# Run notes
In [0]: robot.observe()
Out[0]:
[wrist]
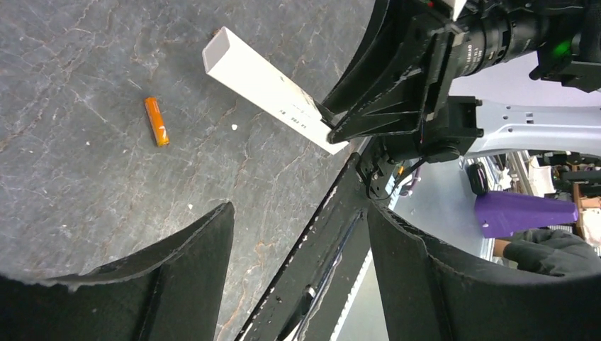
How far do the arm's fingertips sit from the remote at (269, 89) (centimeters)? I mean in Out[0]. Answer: Roughly 11 centimeters.
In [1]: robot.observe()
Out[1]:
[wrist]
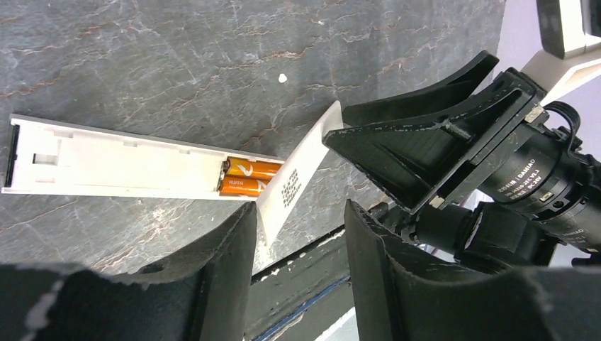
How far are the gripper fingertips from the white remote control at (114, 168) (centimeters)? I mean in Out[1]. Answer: Roughly 9 centimeters.
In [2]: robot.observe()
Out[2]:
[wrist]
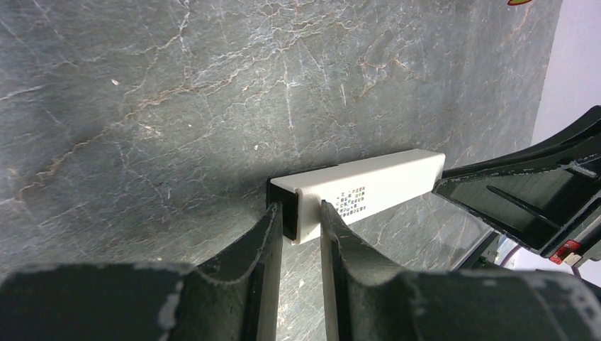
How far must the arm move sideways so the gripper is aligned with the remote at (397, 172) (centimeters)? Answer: 6 centimeters to the right.
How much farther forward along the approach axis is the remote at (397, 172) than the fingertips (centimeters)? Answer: Roughly 4 centimeters.
